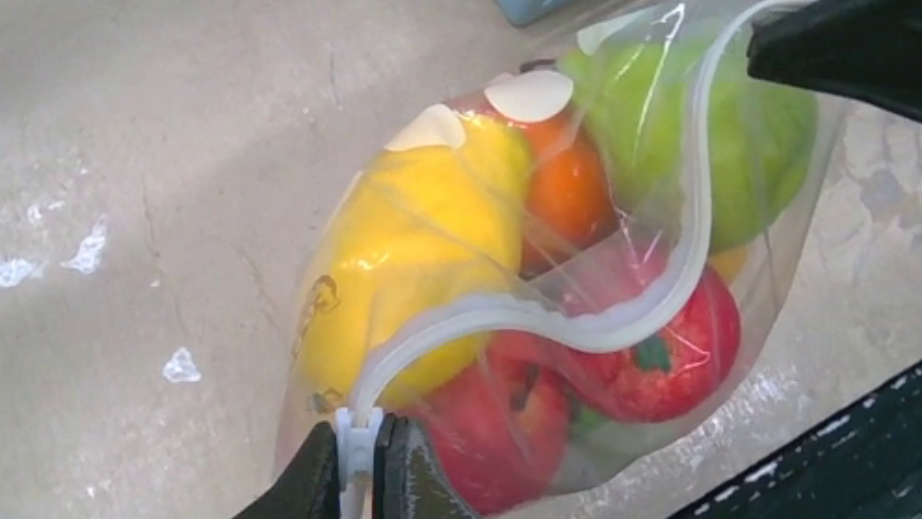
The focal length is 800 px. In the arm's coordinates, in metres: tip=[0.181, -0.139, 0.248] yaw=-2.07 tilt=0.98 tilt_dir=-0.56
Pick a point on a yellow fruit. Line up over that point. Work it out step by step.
Yellow fruit: at (419, 248)
Spot straight below the gripper: (351, 414)
Gap right in the picture: about 0.015 m
Gap up in the picture: about 0.048 m
Picture right, in the arm's axes = (cos(yaw), sin(yaw)) = (cos(-2.07), sin(-2.07)) = (-0.479, -0.878)
Picture up, in the arm's axes = (-sin(yaw), cos(yaw)) = (0.878, -0.479)
Move = gap right * picture right + gap up * picture up = 0.015 * (-0.479, -0.878) + 0.048 * (0.878, -0.479) = (0.035, -0.036) m
Goal = tip + move = (0.181, -0.139) + (0.035, -0.036) = (0.216, -0.175) m
Length of the move = sqrt(0.035^2 + (-0.036)^2) = 0.050 m
Lined up to begin with (within 0.02 m)? 0.050 >= 0.02, so no
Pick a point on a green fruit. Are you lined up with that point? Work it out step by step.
Green fruit: at (632, 77)
Spot straight below the gripper: (351, 414)
Gap right in the picture: about 0.079 m
Gap up in the picture: about 0.101 m
Picture right, in the arm's axes = (cos(yaw), sin(yaw)) = (cos(-2.07), sin(-2.07)) = (-0.479, -0.878)
Picture up, in the arm's axes = (-sin(yaw), cos(yaw)) = (0.878, -0.479)
Move = gap right * picture right + gap up * picture up = 0.079 * (-0.479, -0.878) + 0.101 * (0.878, -0.479) = (0.051, -0.118) m
Goal = tip + move = (0.181, -0.139) + (0.051, -0.118) = (0.232, -0.257) m
Length of the move = sqrt(0.051^2 + (-0.118)^2) = 0.129 m
Lined up (within 0.02 m)? 0.129 >= 0.02, so no
